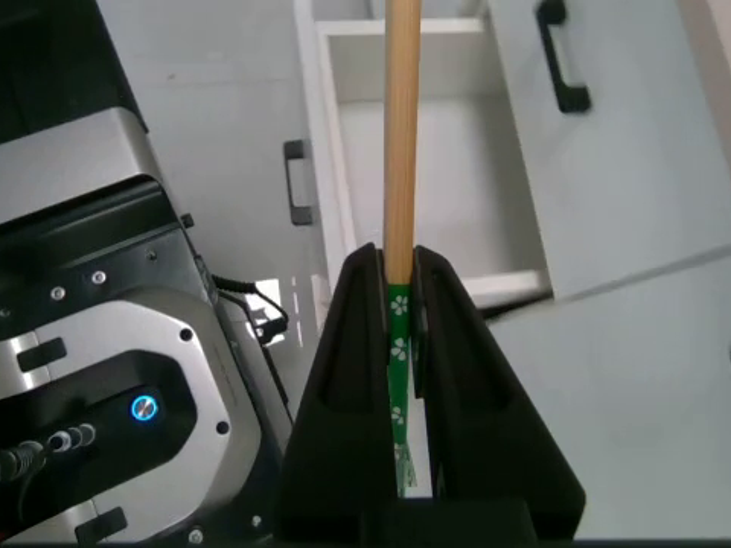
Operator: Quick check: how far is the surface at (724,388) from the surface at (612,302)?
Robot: Just about 11.2cm.
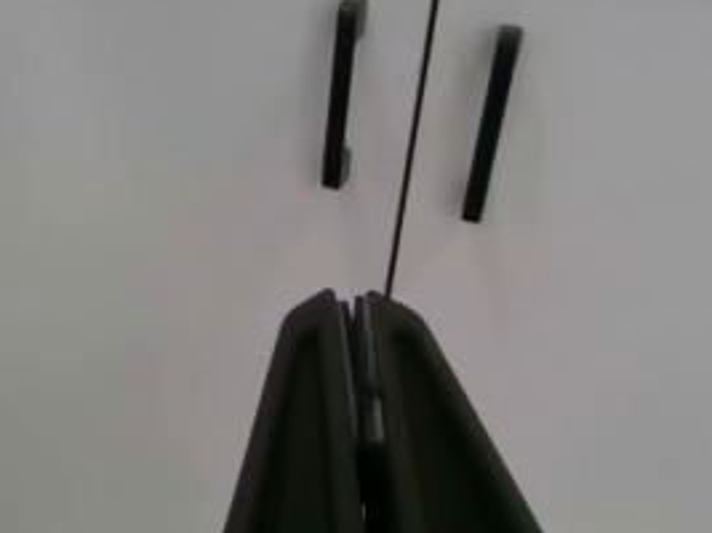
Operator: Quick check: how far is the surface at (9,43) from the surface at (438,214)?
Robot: Just about 28.7cm.
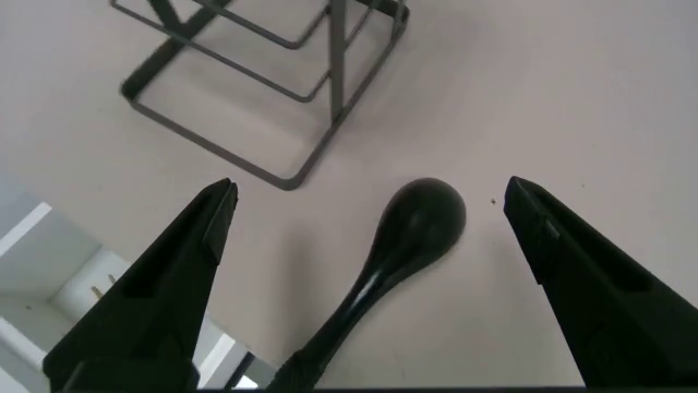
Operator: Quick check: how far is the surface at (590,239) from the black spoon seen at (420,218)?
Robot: Just about 6.5cm.
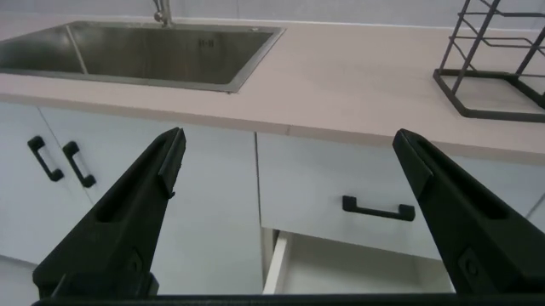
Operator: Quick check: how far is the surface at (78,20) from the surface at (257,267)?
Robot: Just about 96.7cm.
